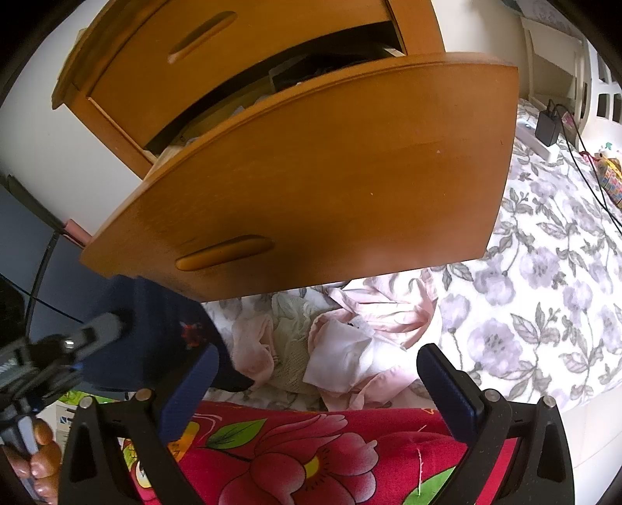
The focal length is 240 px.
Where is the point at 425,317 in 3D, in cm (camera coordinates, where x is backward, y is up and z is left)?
(-24.3, -4.9, -12.2)

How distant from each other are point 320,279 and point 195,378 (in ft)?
0.420

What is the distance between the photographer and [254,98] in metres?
0.303

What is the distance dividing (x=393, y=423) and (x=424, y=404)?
5.86 inches

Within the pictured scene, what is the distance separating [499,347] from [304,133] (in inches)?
11.44

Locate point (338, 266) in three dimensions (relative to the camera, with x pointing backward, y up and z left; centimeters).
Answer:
(-17.3, 0.5, -1.7)

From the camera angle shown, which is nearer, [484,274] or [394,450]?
[394,450]

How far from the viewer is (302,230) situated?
0.137 metres

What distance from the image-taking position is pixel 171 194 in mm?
109

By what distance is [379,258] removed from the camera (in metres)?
0.162

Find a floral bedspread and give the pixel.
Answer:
(544, 291)

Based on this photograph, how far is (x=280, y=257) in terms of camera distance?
0.166 m

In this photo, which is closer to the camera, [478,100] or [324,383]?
[478,100]

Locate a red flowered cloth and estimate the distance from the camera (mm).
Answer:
[311, 458], 87 mm

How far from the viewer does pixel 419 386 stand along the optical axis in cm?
23.3

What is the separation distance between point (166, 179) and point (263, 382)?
0.800ft

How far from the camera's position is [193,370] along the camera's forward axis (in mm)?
84

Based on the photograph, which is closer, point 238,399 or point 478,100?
point 478,100

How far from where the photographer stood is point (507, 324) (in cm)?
21.4
